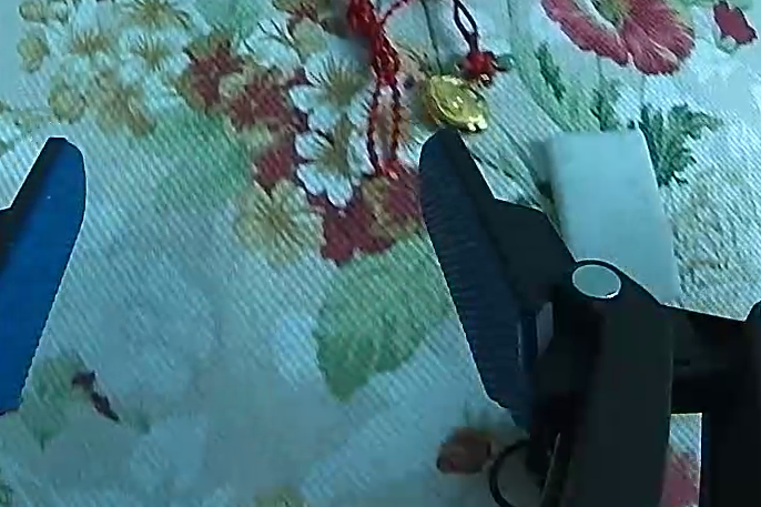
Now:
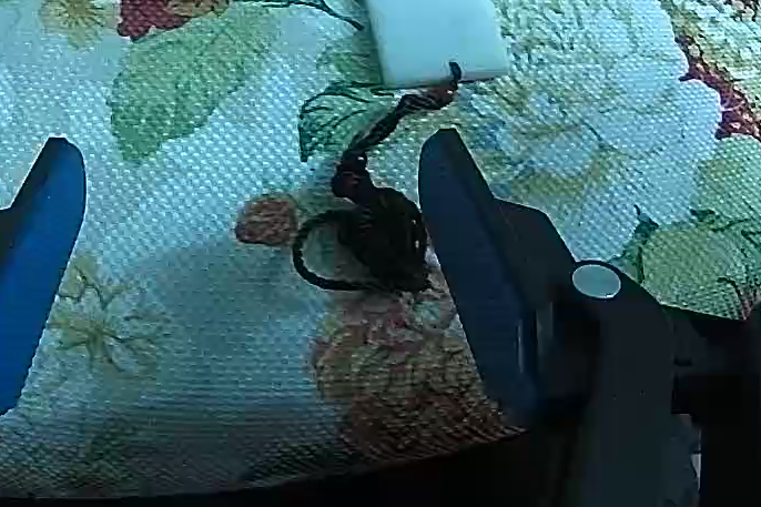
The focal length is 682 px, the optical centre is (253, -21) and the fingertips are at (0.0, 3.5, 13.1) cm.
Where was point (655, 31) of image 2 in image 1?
out of view
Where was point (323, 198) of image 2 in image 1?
[515, 428]
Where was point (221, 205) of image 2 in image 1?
[423, 437]
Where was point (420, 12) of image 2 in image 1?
[610, 239]
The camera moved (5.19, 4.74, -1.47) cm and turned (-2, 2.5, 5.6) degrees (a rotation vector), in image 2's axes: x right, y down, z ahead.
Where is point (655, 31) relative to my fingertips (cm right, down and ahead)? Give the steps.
In image 1: out of view, so can't triangulate
Depth by eye ≈ 18.2 cm
Right of the camera ≈ 12.3 cm
Down from the camera ≈ 1.6 cm
From the fingertips = (right, down, depth) − fingertips = (12.3, 1.6, 18.2) − (0.0, 3.5, 13.1) = (12.3, -1.9, 5.1) cm
Would the fingertips close on that exact spot? no
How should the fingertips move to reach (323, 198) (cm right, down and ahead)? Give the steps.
In image 1: (515, 428)
Lens distortion: too large to triangulate
Depth by eye ≈ 15.2 cm
Right of the camera ≈ 1.6 cm
Down from the camera ≈ 5.1 cm
From the fingertips = (right, down, depth) − fingertips = (1.6, 5.1, 15.2) − (0.0, 3.5, 13.1) = (1.6, 1.6, 2.1) cm
Would the fingertips close on that exact spot? no
